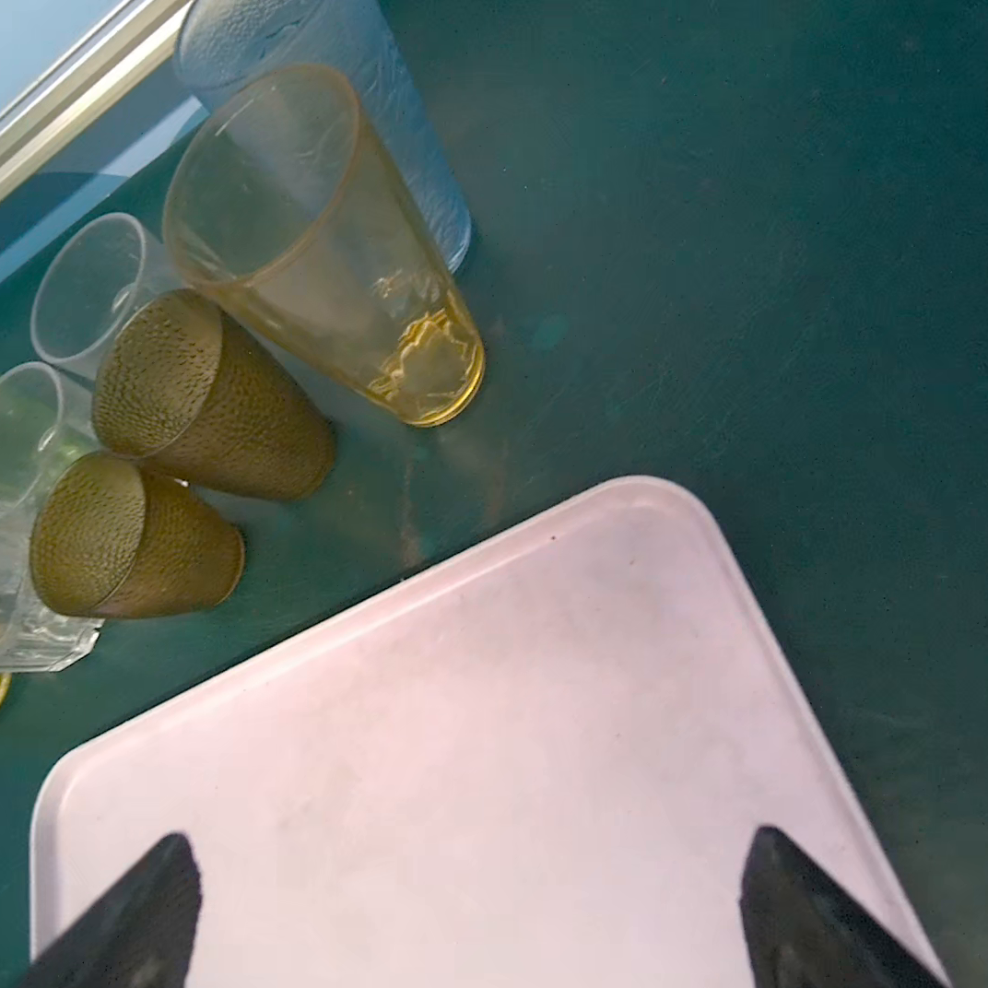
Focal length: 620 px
- Determine the left-right offset of the brown dimpled tumbler near column 137, row 550 from the fingertips. Round it. Tell me briefly.
- 14 cm left, approximately.
- Going 9 cm along the direction the fingers point: short of the brown dimpled tumbler near column 137, row 550 still?
- yes
